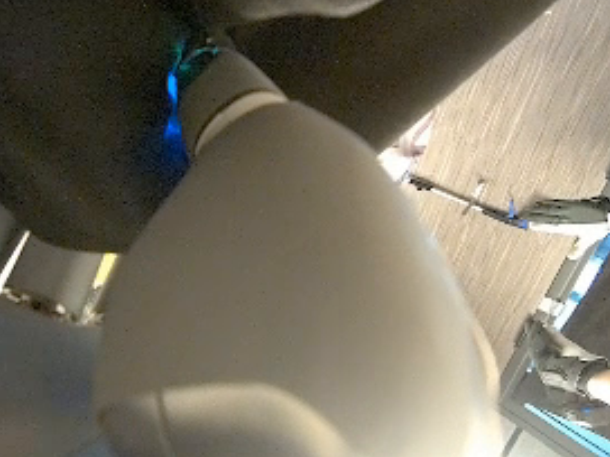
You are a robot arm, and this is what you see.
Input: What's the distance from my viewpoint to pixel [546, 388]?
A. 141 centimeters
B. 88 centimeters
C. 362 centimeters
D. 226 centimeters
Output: D. 226 centimeters
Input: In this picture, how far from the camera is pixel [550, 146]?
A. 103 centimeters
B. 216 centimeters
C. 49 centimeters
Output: B. 216 centimeters
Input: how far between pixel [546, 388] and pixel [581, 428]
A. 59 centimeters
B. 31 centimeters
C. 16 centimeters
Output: C. 16 centimeters
